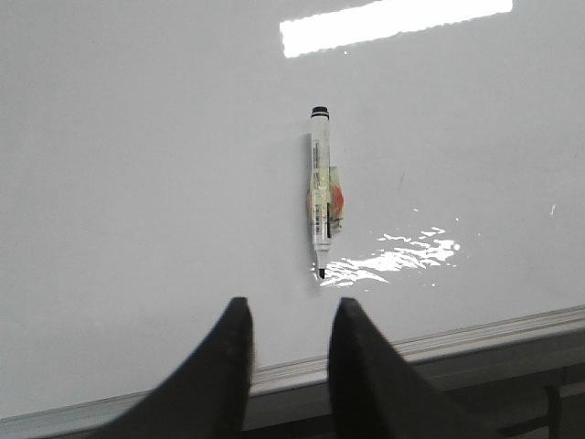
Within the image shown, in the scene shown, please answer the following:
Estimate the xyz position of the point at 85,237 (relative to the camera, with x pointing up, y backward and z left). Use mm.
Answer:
(-29, -369, 169)

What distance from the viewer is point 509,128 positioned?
39.4 cm

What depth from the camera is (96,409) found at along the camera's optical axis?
342 mm

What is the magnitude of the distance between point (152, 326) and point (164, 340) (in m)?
0.015

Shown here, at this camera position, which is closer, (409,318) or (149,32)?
(409,318)

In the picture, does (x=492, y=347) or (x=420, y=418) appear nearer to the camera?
(x=420, y=418)

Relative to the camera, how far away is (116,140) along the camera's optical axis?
1.269 ft

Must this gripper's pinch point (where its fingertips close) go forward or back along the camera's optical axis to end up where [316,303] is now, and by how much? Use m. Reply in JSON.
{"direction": "forward", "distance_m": 0.245}

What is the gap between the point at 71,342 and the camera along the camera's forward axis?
35.2 centimetres

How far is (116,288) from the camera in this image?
0.361m

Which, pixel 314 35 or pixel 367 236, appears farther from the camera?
pixel 314 35

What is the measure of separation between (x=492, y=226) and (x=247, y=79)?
244mm

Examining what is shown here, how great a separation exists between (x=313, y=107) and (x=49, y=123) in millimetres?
226

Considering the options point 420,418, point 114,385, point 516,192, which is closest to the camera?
point 420,418

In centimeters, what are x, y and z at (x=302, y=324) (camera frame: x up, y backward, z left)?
(-9.7, -35.7, -0.7)

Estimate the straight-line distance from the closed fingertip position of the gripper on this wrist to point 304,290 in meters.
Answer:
0.250

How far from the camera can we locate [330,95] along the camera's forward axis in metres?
0.397

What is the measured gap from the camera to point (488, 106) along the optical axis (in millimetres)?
398

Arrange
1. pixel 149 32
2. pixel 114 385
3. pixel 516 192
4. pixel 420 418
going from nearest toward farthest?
1. pixel 420 418
2. pixel 114 385
3. pixel 516 192
4. pixel 149 32

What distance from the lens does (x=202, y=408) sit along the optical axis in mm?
67

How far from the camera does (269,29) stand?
1.340 ft

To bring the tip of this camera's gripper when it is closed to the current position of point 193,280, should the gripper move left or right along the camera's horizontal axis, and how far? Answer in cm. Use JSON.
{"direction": "left", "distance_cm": 8.0}

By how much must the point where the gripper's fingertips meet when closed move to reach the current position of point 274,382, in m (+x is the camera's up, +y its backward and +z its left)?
(-0.105, -0.228, 0.014)

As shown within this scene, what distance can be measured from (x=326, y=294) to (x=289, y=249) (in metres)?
0.047

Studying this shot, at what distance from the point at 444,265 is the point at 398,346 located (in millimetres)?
75

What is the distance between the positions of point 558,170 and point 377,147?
154 millimetres

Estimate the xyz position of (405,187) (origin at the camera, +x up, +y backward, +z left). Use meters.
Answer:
(0.011, -0.382, -0.095)
